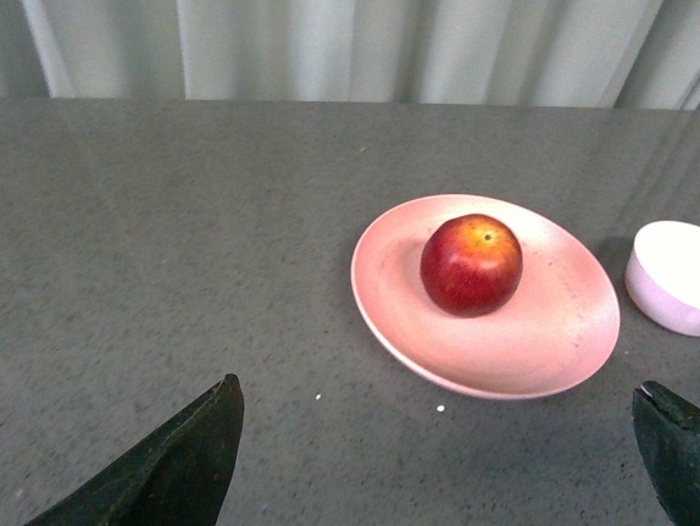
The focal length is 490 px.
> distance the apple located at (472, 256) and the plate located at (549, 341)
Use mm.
That's roughly 98 mm.
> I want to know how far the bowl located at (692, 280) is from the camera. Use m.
Estimated at 0.460 m.
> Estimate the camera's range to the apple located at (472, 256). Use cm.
I'd estimate 35.5 cm.
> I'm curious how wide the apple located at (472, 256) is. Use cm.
It measures about 7.9 cm.
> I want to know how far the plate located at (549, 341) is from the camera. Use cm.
I'd say 38.7 cm.
